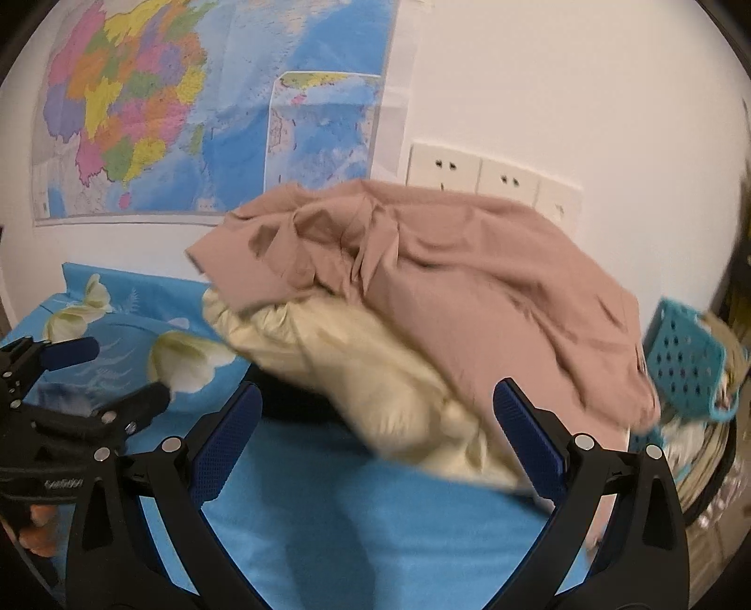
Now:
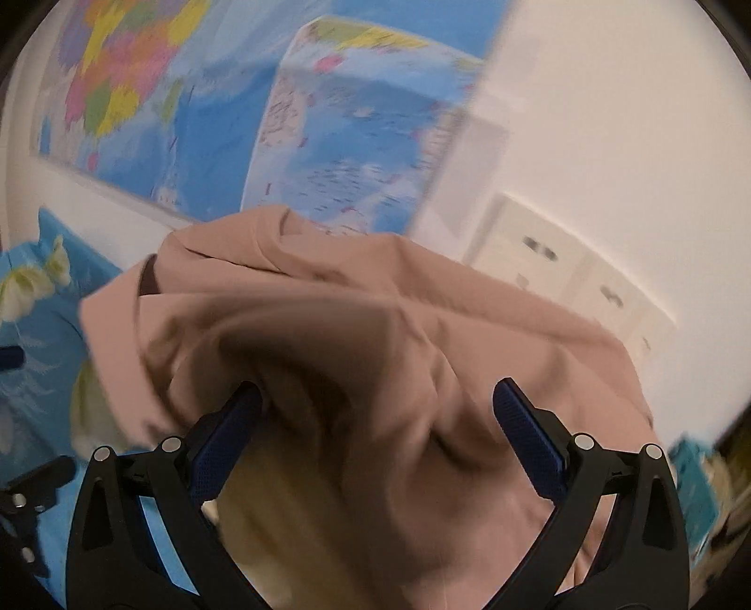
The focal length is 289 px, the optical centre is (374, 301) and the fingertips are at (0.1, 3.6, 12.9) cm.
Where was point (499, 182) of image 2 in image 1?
[408, 136]
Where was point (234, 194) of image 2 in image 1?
[258, 187]
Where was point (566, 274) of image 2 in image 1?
[470, 175]
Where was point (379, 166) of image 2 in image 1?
[341, 148]
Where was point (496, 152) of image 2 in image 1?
[402, 121]
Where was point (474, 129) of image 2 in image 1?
[385, 113]
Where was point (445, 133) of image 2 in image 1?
[371, 121]
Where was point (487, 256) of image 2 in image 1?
[414, 177]
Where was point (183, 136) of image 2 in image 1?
[213, 160]
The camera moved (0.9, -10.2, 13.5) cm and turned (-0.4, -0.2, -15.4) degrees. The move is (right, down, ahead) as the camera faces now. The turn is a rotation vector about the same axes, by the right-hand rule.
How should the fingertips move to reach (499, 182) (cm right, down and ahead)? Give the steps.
In image 1: (408, 136)
Lens distortion: large, but it has little effect on this depth
With the camera's turn undone = (408, 136) rotated by (0.4, 0.2, 15.4) degrees = (452, 148)
Parallax in x = 452 - 499 = -47 px
Pixels from centre = 452 - 374 = 78 px
Depth = (focal length * move right - pixels from centre * move ahead) / parallax = (289 * 0.9 - 78 * 13.5) / (-47) = (260.1 - 1053) / (-47) = -792.9 / (-47) = 16.9 cm
Right of the camera ~ 8.3 cm
Down from the camera ~ -7.9 cm
Offset = (right, down, depth) - fingertips = (8.3, -7.9, 16.9) - (0.1, 3.6, 12.9) = (8.2, -11.5, 4.0) cm
Between the fingers? no
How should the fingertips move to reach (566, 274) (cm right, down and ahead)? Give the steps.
In image 1: (470, 175)
Lens distortion: too large to triangulate
Depth ~ 18.5 cm
Right of the camera ~ 14.7 cm
Down from the camera ~ -2.1 cm
Offset = (right, down, depth) - fingertips = (14.7, -2.1, 18.5) - (0.1, 3.6, 12.9) = (14.6, -5.7, 5.6) cm
Between the fingers? no
